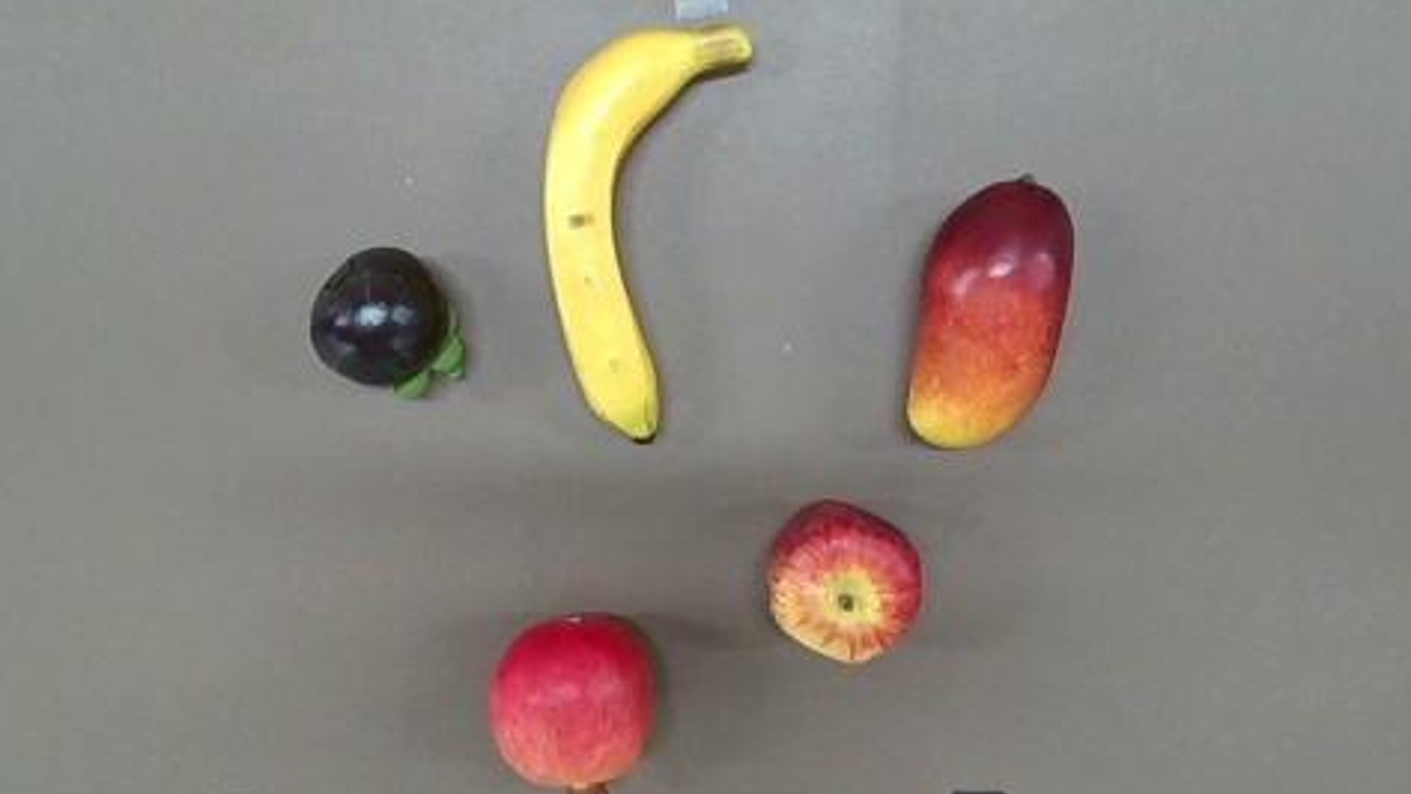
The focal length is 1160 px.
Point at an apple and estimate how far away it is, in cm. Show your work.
Position in the image: (845, 580)
Endpoints: (773, 547), (914, 618)
Size in pixels = √((914 - 773)² + (618 - 547)²) = 158 px
Physical size ≈ 7.0 cm
Distance = focal length × physical size / size in pixels = 1160 × 7.0 / 158 = 51.4 cm
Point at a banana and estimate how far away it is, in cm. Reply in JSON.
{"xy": [607, 228], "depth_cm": 51.5}
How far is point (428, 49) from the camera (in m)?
0.53
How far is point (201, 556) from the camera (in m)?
0.58
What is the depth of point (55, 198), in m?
0.55
